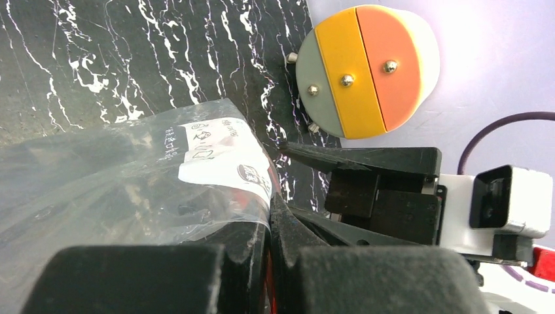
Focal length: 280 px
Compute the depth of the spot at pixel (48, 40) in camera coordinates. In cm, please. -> roughly 29.9cm
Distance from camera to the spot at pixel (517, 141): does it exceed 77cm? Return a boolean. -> false
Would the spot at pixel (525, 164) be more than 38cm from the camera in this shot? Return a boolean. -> true
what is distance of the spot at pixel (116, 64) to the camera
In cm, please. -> roughly 34.8cm
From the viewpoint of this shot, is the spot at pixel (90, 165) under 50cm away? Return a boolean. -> true
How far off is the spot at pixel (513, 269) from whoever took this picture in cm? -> roughly 34.6cm
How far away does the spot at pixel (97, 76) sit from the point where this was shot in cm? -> roughly 33.1cm
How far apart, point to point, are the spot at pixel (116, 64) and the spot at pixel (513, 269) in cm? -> roughly 55.4cm
